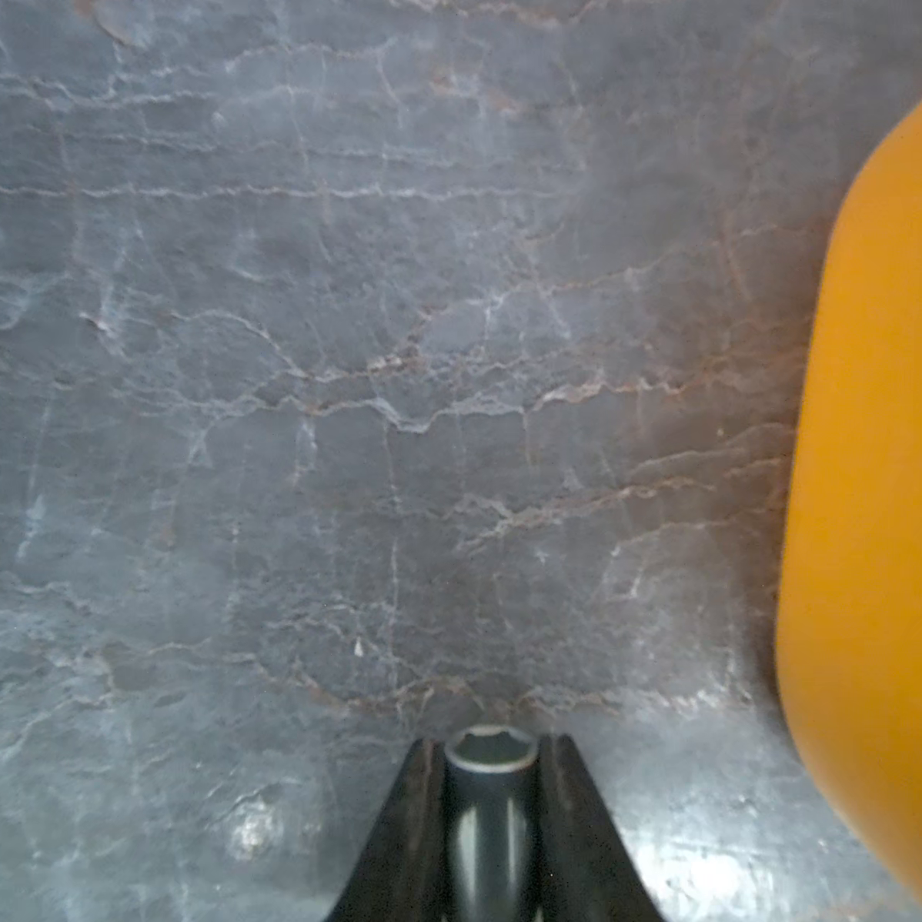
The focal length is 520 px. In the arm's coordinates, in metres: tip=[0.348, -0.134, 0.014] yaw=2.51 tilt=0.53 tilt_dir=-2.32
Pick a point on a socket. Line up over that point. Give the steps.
Socket: pixel (488, 798)
Where the gripper would land: (489, 760)
Error right in the picture ≈ -0.001 m
Error up in the picture ≈ 0.003 m
Picture right, in the arm's axes = (cos(yaw), sin(yaw)) = (cos(2.51), sin(2.51)) = (-0.807, 0.590)
Picture up, in the arm's axes = (-sin(yaw), cos(yaw)) = (-0.590, -0.807)
Move = error right × picture right + error up × picture up = -0.001 × (-0.807, 0.590) + 0.003 × (-0.590, -0.807) = (-0.001, -0.003) m
Target = tip + move = (0.348, -0.134) + (-0.001, -0.003) = (0.347, -0.137) m
Distance to move = √((-0.001)² + (-0.003)²) = 0.003 m
Lined up before moving (within 0.02 m)? 0.003 < 0.02, so yes
